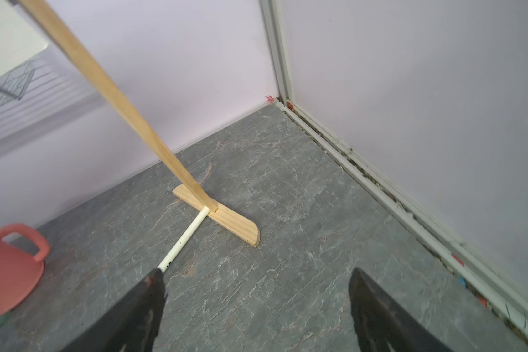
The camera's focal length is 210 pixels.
Q1. Looking at the gripper, is the white rod at (170, 256) off to its left or its right?
A1. Left

Q2. How far to go forward till I'm level with the white rod at (170, 256)?
A2. Approx. 0.181 m

